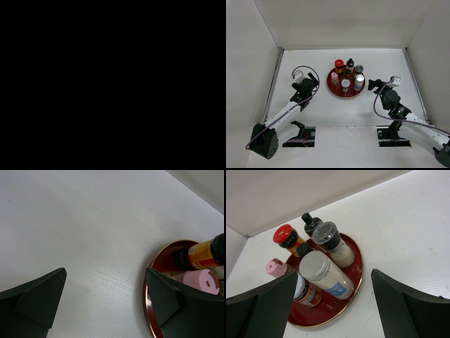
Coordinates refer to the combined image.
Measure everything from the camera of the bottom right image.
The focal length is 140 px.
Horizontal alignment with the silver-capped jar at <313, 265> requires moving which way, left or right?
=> left
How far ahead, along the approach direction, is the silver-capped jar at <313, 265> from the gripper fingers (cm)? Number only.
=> 7
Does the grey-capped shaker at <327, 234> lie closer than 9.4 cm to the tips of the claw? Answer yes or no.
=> No.
